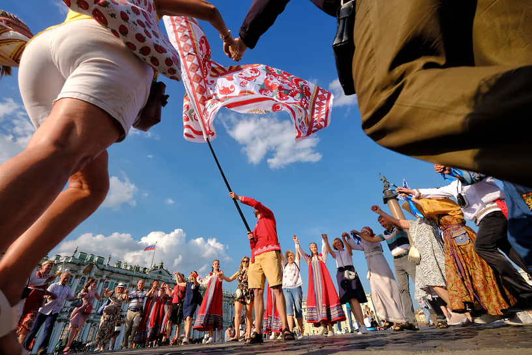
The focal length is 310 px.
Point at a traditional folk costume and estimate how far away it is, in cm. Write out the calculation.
Position in the image: (465, 263)
Edge pixels: (434, 200), (493, 314)
Size in pixels = √((493 − 434)² + (314 − 200)²) = 128 px
Actual size ≈ 119.6 cm
Distance = focal length × actual size ÷ size in pixels = 310 × 119.6 ÷ 128 = 289.7 cm
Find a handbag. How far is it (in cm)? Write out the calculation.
Position in the image: (152, 107)
Edge pixels: (142, 130), (163, 82)
Size in pixels = √((163 − 142)² + (130 − 82)²) = 52 px
Actual size ≈ 23.7 cm
Distance = focal length × actual size ÷ size in pixels = 310 × 23.7 ÷ 52 = 141.3 cm
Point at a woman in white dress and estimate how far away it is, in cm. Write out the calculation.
Position in the image: (379, 278)
Edge pixels: (360, 231), (400, 329)
Size in pixels = √((400 − 360)² + (329 − 231)²) = 106 px
Actual size ≈ 139.9 cm
Distance = focal length × actual size ÷ size in pixels = 310 × 139.9 ÷ 106 = 409.1 cm
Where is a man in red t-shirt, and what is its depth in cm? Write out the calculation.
Position in the image: (264, 266)
Edge pixels: (256, 201), (261, 342)
Size in pixels = √((261 − 256)² + (342 − 201)²) = 141 px
Actual size ≈ 144.6 cm
Distance = focal length × actual size ÷ size in pixels = 310 × 144.6 ÷ 141 = 317.9 cm
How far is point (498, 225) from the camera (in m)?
2.540
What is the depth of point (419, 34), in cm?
91.7
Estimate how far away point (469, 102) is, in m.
0.811
